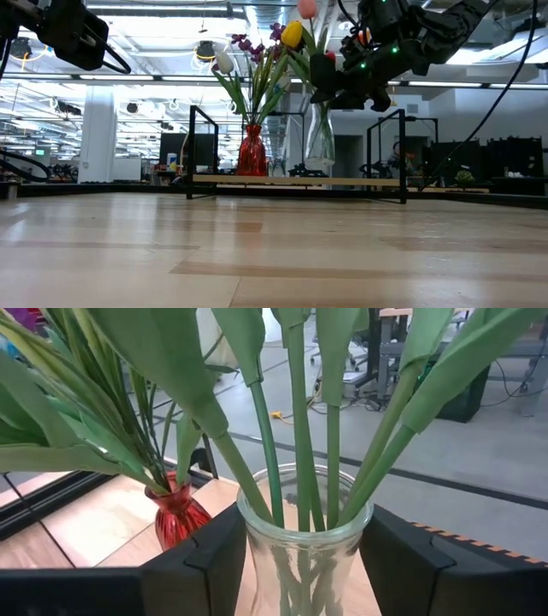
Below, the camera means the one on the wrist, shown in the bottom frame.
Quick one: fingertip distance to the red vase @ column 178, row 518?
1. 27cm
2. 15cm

2.

